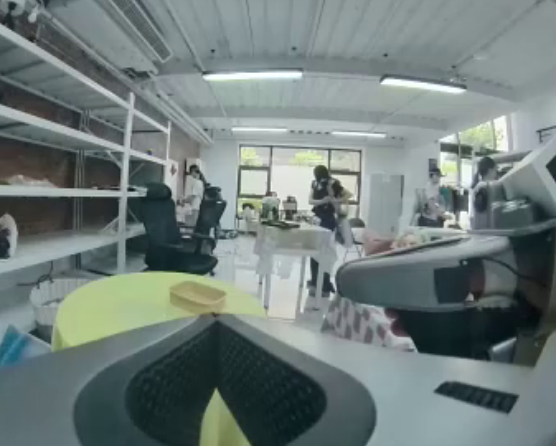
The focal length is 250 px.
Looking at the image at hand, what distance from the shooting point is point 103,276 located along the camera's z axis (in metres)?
2.049

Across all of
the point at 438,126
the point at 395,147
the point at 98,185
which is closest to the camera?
the point at 98,185

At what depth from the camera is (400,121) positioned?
16.760ft

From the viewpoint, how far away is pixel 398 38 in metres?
2.460

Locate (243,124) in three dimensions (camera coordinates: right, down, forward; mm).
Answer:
(-739, -2275, 5467)

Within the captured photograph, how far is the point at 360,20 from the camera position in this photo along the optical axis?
7.216 feet

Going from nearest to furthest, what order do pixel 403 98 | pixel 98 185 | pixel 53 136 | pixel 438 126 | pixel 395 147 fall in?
pixel 53 136 → pixel 98 185 → pixel 403 98 → pixel 438 126 → pixel 395 147

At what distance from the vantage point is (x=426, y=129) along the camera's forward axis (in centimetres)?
531.7

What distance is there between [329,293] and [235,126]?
427.4 centimetres

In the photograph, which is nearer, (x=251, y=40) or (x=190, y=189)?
(x=251, y=40)

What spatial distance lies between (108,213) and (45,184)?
1.690 meters

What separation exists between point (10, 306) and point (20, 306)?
0.239ft

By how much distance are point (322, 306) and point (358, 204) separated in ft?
14.475

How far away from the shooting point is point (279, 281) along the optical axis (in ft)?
11.566

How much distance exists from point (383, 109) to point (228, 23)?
12.300ft

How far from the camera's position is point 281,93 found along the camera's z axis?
13.910ft

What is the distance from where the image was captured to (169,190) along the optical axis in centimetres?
228.6

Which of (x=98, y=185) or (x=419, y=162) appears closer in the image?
(x=98, y=185)

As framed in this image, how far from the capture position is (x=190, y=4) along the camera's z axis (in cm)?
181.9

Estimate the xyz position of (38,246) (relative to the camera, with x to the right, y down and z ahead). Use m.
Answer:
(-1.624, 0.213, 1.225)

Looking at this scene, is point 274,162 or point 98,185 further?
point 274,162

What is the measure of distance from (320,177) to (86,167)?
2.735 metres

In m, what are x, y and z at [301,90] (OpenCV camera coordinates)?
(0.481, -2.281, 4.057)
